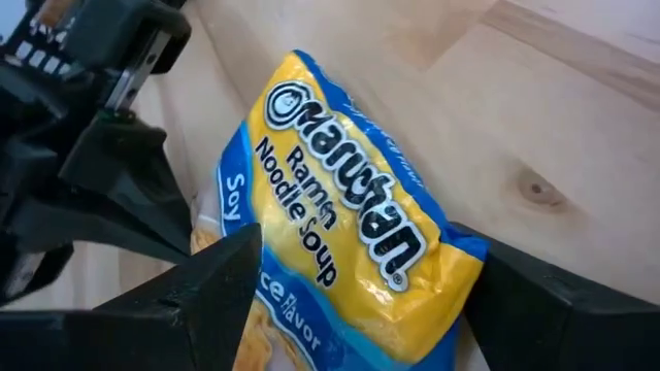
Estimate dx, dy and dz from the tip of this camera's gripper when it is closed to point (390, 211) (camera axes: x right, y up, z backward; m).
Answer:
(0.007, 0.011, 0.015)

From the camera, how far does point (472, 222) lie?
0.335 ft

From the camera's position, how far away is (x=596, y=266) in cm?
8.2

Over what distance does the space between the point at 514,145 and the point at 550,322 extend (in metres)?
0.056

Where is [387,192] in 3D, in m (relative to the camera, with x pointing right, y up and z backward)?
(0.017, -0.002, -0.097)

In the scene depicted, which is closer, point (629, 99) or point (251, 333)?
point (629, 99)

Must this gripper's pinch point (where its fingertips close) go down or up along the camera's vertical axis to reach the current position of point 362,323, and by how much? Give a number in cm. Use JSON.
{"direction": "down", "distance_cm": 1.8}

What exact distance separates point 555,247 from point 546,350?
0.033 m

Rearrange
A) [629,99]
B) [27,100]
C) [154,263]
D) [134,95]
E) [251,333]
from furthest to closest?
[154,263], [134,95], [27,100], [251,333], [629,99]

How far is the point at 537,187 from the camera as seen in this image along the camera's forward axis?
0.095m

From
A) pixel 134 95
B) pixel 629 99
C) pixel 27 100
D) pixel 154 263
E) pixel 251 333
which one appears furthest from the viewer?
pixel 154 263

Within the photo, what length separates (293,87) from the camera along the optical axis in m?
0.134

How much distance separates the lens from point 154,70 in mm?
188

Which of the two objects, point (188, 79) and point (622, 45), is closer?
point (622, 45)

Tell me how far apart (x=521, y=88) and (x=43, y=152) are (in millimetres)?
196

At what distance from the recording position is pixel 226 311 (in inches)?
3.05

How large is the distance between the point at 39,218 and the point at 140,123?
64mm

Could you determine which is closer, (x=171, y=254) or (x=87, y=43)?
(x=87, y=43)

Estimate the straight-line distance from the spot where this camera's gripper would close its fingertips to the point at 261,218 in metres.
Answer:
0.038

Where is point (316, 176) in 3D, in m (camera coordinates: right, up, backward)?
(-0.004, 0.003, -0.113)

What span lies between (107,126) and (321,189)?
0.367 feet

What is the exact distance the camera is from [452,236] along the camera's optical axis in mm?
91

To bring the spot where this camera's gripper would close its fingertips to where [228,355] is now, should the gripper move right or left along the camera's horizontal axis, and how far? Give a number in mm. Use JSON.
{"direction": "left", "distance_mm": 35}

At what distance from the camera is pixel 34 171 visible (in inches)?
5.96

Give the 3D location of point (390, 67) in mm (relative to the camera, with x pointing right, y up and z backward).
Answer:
(26, 49, -142)

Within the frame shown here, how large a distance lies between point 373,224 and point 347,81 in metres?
0.082

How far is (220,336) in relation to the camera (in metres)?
0.075
